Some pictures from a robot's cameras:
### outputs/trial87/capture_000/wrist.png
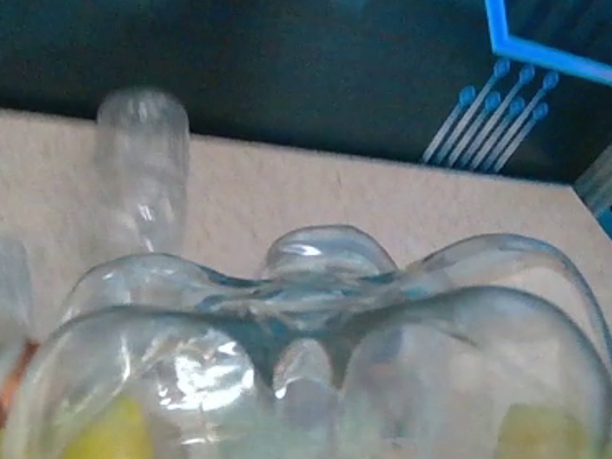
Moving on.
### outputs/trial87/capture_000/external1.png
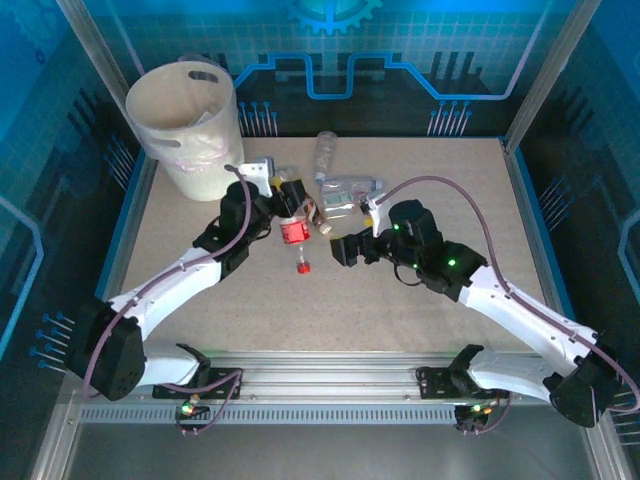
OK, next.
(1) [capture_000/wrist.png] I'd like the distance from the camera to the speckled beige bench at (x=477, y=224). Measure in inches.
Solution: 26 inches
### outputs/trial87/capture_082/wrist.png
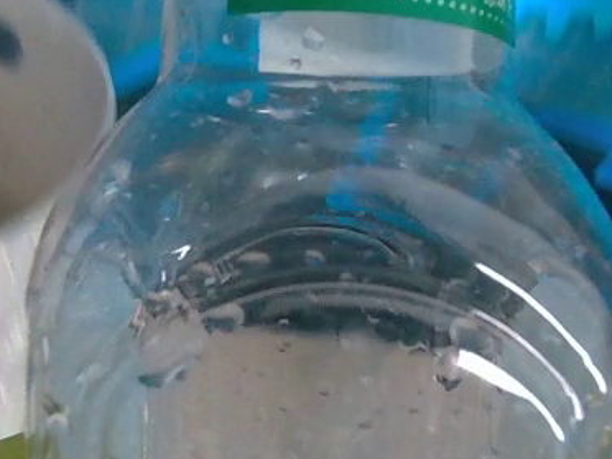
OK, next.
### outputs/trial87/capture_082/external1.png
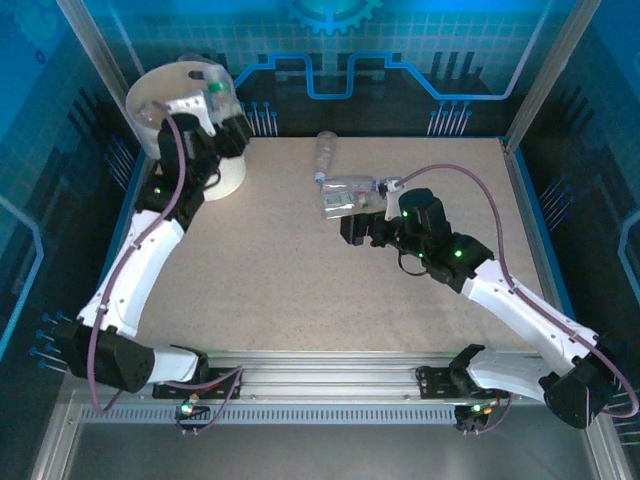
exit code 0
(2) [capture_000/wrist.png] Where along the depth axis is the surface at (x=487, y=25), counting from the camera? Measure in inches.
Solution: 23 inches
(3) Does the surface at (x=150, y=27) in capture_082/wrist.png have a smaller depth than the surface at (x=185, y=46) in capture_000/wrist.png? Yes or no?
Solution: yes
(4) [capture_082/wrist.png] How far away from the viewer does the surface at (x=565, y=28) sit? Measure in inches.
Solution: 18 inches
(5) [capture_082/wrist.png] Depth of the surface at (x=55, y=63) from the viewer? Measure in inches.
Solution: 13 inches
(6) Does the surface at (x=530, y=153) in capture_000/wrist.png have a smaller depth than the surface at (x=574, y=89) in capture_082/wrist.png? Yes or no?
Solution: no
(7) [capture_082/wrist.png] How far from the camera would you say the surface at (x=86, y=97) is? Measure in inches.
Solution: 12 inches
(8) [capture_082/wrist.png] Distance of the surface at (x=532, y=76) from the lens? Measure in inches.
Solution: 19 inches
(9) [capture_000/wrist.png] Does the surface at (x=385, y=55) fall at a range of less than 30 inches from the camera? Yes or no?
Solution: yes
